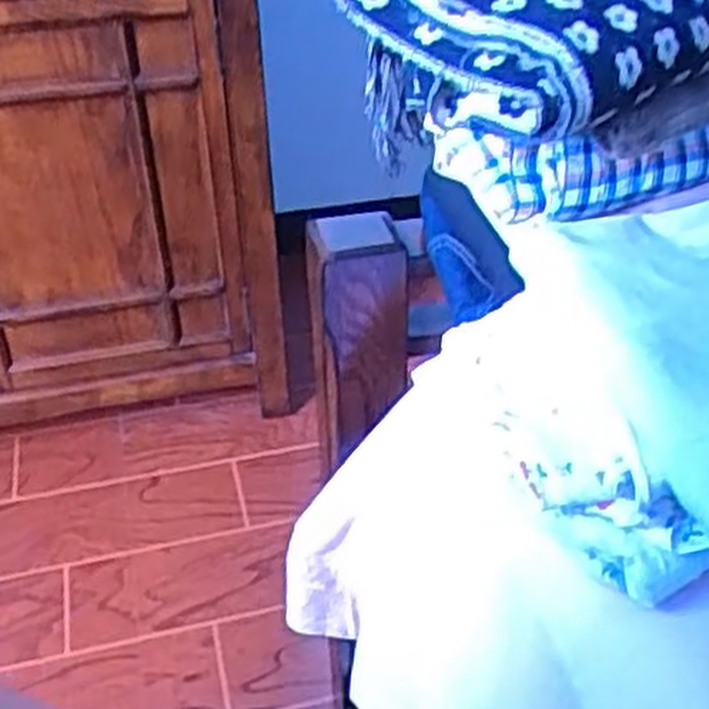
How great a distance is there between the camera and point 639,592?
51.1cm

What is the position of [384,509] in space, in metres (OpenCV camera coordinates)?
(0.025, 0.126, 0.806)

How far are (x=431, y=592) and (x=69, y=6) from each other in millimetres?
846

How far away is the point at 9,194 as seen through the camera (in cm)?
132.6

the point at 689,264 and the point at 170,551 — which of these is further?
the point at 170,551

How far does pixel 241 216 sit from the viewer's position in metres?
1.42

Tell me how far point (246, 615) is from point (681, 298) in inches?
35.03

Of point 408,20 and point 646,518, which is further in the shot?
point 408,20

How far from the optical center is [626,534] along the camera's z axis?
502mm

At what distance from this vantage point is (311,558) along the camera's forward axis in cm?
85.1

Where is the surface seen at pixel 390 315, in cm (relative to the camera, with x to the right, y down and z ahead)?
(2.9, -3.1, 80.2)

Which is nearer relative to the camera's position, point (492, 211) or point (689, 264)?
point (689, 264)

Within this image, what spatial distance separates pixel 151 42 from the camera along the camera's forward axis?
4.034 ft

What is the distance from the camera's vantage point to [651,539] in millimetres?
498

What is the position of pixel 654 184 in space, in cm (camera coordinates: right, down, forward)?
(17.5, -9.9, 57.0)

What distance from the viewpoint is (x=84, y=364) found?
1.46 metres

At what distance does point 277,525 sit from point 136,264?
41.3cm

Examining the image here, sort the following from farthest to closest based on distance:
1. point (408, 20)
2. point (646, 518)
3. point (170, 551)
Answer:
point (170, 551) > point (408, 20) > point (646, 518)

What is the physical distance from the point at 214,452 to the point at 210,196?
1.271 ft

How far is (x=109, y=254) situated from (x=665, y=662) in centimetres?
106.6

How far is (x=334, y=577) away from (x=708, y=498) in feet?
1.47

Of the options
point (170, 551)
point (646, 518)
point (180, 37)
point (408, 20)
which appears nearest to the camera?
point (646, 518)

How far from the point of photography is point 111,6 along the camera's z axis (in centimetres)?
123.0
